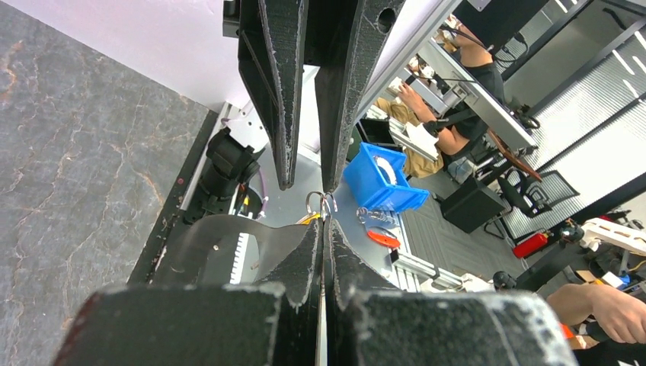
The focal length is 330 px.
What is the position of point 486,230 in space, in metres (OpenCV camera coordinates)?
(1.780, 0.529, 3.690)

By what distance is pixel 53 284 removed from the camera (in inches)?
15.40

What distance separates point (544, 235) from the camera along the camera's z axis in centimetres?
354.8

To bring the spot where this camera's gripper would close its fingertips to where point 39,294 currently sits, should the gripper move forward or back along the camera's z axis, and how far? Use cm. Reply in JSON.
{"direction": "forward", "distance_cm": 22.8}

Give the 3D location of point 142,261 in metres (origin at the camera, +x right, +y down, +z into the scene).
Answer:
(-0.268, 0.113, 0.471)

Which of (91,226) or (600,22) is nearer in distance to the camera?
(91,226)

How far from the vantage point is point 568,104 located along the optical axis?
13.079ft

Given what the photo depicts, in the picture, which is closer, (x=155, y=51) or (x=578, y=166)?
(x=155, y=51)

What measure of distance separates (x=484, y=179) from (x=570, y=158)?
4.137 ft

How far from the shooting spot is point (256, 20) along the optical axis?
15.2 centimetres

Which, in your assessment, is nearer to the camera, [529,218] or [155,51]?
[155,51]

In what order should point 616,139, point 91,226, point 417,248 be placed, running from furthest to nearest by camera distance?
point 616,139, point 417,248, point 91,226

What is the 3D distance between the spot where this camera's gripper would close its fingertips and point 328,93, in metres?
0.06

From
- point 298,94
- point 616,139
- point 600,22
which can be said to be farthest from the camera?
point 600,22

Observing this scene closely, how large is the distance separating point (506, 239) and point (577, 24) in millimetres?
2926

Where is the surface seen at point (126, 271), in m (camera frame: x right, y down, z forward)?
(-0.278, 0.121, 0.448)

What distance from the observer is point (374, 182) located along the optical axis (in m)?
0.86

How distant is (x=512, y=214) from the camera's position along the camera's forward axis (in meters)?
3.93

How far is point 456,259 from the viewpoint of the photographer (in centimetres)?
278.5

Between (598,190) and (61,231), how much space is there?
4395mm

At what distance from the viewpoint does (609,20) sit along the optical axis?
3.93 m

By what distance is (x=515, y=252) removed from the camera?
375.9cm

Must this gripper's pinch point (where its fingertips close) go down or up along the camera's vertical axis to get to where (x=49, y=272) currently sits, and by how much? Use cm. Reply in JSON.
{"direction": "down", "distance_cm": 8.9}

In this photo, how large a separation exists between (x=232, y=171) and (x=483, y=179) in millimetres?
3415

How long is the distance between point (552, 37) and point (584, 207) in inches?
92.95

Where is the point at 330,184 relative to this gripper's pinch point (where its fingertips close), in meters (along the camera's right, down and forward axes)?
(0.003, -0.018, 0.010)

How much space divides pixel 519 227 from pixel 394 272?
370.8cm
